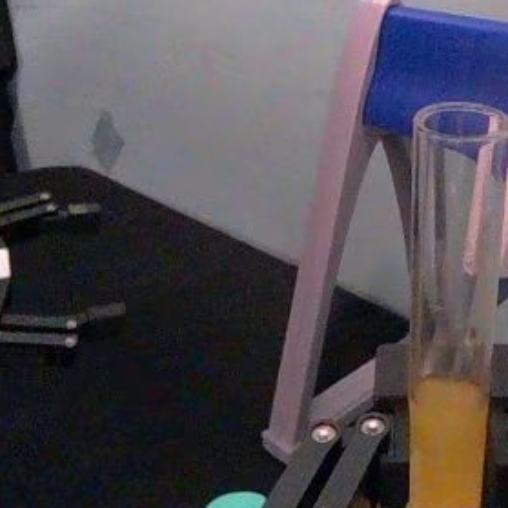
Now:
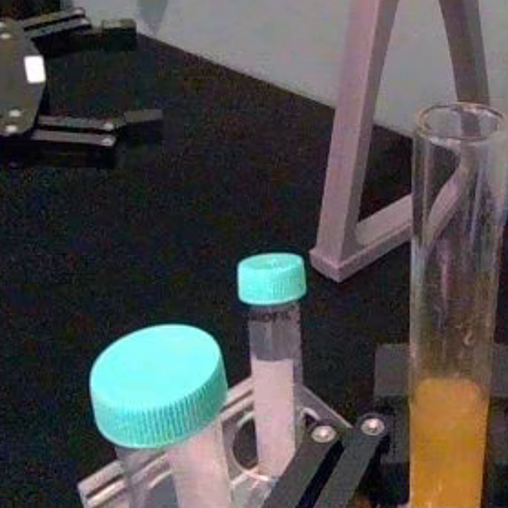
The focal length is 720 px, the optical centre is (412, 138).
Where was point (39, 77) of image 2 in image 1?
[3, 272]
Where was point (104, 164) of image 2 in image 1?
[63, 363]
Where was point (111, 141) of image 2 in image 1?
[74, 340]
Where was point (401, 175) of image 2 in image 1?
[353, 341]
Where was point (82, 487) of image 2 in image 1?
out of view
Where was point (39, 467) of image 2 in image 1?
out of view
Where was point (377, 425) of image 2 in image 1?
on the gripper
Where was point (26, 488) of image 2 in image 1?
out of view
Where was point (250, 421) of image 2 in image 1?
out of view
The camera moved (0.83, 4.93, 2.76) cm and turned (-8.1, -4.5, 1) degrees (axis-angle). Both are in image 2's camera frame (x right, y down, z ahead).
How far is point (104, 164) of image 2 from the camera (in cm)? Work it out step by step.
In image 1: (63, 363)
Lens distortion: small
With the camera's turn undone = (63, 363) rotated by (8.1, 4.5, -1) degrees = (143, 255)
Disparity in y = 255 - 164 = 91 px
Pixels from centre = 255 - 138 = 117 px
Depth = (focal length × move down - pixels from centre × move ahead) / disparity = (720 × 4.93 - 117 × 2.76) / 91 = (3549.6 - 322.92) / 91 = 3226.68 / 91 = 35.5 cm
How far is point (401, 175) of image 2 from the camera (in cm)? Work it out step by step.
In image 1: (353, 341)
Lens distortion: small
With the camera's turn undone = (353, 341) rotated by (8.1, 4.5, -1) degrees = (413, 235)
Disparity in y = 235 - 175 = 60 px
Pixels from centre = 235 - 138 = 97 px
Depth = (focal length × move down - pixels from centre × move ahead) / disparity = (720 × 4.93 - 97 × 2.76) / 60 = (3549.6 - 267.72) / 60 = 3281.88 / 60 = 54.7 cm
